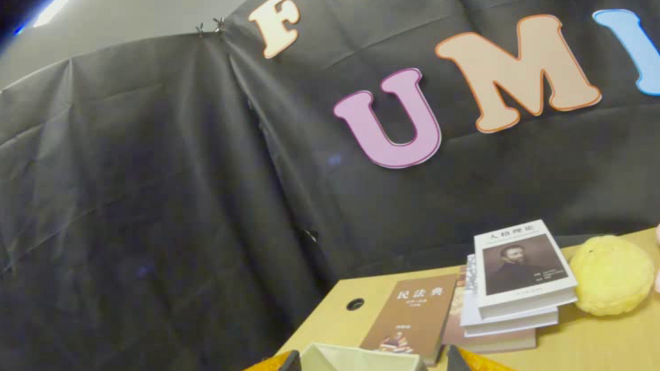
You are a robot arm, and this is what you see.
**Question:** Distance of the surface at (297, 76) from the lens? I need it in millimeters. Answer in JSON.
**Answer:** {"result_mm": 1036}

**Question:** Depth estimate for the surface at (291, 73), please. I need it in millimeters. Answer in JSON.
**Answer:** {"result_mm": 1050}

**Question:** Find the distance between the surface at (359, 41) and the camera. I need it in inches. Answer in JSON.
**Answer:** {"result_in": 33.5}

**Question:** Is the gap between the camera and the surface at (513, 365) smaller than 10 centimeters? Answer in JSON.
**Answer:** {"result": false}

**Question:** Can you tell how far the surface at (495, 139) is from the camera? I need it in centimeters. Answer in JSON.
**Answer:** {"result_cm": 69.4}

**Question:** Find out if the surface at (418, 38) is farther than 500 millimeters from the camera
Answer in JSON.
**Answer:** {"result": true}

